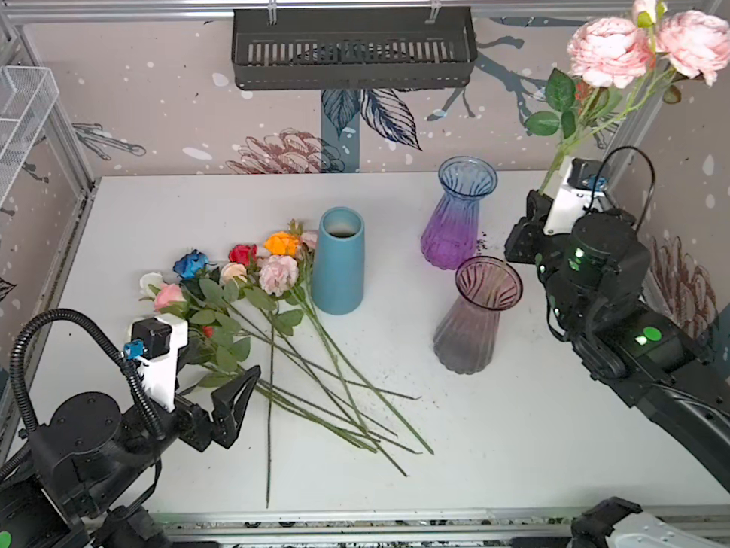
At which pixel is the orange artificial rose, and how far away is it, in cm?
(284, 243), 107.1 cm
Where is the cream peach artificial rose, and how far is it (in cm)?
(231, 270), 103.6 cm
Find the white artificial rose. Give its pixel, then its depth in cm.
(150, 282), 99.3 cm
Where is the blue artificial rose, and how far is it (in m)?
(190, 264), 1.025 m
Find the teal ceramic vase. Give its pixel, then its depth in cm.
(340, 251), 88.5 cm
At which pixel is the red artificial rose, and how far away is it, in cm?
(239, 254), 106.9 cm
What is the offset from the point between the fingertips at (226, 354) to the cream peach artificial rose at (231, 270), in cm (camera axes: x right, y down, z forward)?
-5.5, -6.6, 38.8
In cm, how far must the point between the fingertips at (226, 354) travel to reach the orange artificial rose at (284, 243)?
44.1
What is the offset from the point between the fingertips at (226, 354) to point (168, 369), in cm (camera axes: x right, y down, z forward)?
-4.0, -1.0, -10.4
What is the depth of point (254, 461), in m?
0.852
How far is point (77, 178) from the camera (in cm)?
125.1
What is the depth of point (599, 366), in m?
0.522
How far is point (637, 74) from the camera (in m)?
0.560
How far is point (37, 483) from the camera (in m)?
0.503
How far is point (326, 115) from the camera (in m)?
1.182
